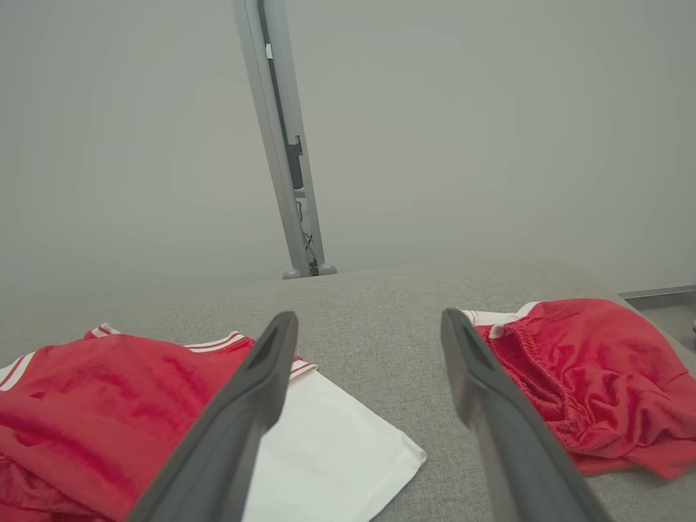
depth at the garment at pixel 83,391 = 25.0 cm
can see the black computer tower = nope
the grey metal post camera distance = 67.1 cm
